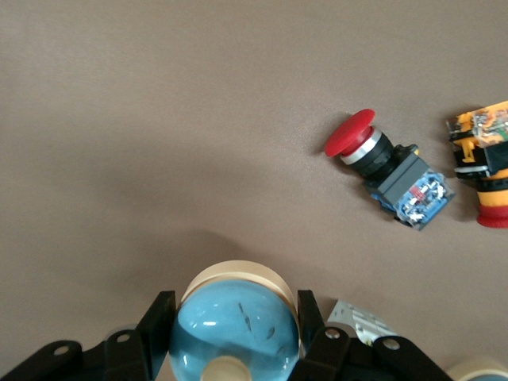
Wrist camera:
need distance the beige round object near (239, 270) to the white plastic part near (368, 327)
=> 10.3 cm
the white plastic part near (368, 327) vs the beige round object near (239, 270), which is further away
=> the white plastic part
